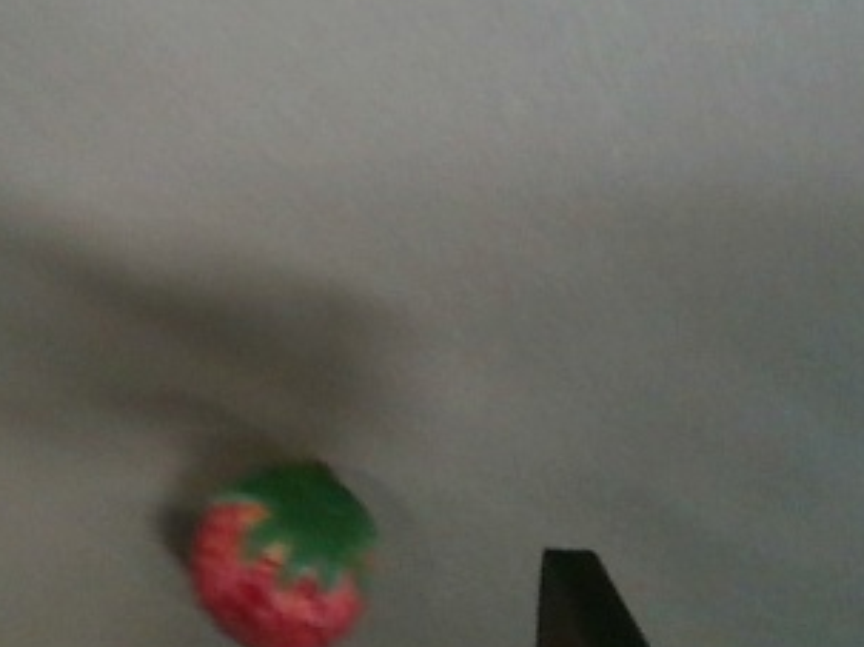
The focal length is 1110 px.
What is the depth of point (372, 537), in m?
0.200
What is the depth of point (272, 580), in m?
0.182
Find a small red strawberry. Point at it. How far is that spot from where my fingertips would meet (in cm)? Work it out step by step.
Where the fingertips would meet: at (221, 612), depth ≈ 16.4 cm
Small red strawberry: at (286, 540), depth ≈ 18.5 cm
Forward = object depth − fingertip depth = 18.5 − 16.4 = 2.1 cm
Right of the fingertips ≈ 1.0 cm
Down from the fingertips ≈ -0.5 cm
Distance = √(forward² + right² + down²) = √(2.1² + 1.0² + (-0.5)²) = 2.4 cm
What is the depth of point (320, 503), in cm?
19.1
